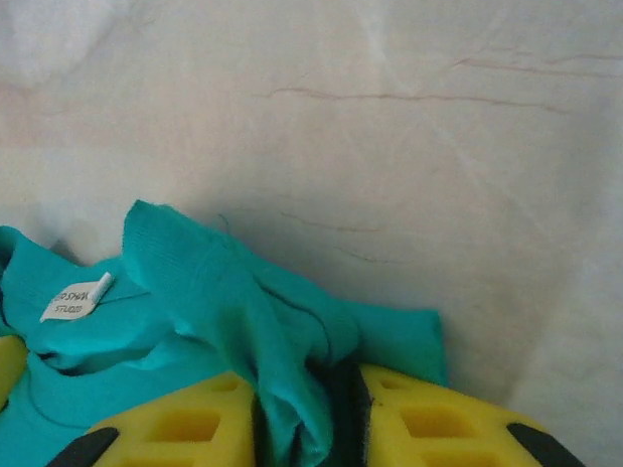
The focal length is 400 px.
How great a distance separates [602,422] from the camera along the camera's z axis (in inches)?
2.76

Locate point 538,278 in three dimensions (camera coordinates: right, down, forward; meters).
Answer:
(0.042, 0.008, 0.073)

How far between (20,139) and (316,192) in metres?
0.21

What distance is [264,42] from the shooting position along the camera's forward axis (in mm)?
104

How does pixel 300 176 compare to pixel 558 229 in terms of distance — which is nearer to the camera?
pixel 558 229

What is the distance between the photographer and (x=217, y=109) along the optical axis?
11.8 cm

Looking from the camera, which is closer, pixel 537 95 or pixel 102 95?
pixel 537 95

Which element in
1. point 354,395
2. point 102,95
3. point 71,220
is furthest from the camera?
point 71,220

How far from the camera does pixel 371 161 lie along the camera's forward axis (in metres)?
0.09

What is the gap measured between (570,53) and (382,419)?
68mm

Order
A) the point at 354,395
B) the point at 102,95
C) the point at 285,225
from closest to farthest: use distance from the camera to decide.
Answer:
1. the point at 354,395
2. the point at 285,225
3. the point at 102,95

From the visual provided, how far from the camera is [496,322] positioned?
79 millimetres

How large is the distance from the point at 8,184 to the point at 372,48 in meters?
0.25

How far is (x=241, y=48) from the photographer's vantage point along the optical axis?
10.9 cm

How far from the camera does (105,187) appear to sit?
0.545 ft

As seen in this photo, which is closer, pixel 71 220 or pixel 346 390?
pixel 346 390

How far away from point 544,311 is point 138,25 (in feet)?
0.49

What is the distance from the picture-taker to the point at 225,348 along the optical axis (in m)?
0.08

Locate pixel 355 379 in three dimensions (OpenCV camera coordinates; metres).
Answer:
(0.010, 0.032, 0.086)

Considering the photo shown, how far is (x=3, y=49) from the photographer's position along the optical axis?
0.697 feet

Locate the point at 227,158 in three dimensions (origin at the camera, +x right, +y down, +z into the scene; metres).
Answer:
(-0.025, -0.022, 0.118)

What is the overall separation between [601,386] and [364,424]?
1.68 inches
